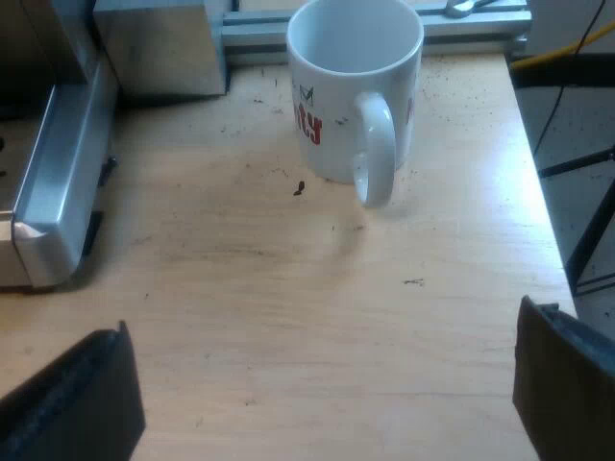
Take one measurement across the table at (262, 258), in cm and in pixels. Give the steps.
Physical size ≈ 29.9 cm
Edges: (91, 258), (558, 258)
Apparent size = 558 - 91 = 467 px
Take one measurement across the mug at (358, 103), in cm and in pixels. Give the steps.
Physical size ≈ 7.8 cm
Edges: (293, 103), (414, 103)
Apparent size = 414 - 293 = 121 px
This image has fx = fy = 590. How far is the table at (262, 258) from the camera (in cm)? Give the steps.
Depth = focal length · physical size / apparent size = 590 · 29.9 / 467 = 37.8 cm
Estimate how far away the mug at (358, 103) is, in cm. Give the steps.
Depth = focal length · physical size / apparent size = 590 · 7.8 / 121 = 38.0 cm
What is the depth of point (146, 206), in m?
0.41
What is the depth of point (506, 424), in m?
0.31
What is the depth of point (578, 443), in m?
0.09
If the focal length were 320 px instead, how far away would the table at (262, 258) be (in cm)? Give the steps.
Depth = focal length · physical size / apparent size = 320 · 29.9 / 467 = 20.5 cm
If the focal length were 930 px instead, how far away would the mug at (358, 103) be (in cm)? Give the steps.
Depth = focal length · physical size / apparent size = 930 · 7.8 / 121 = 60.0 cm
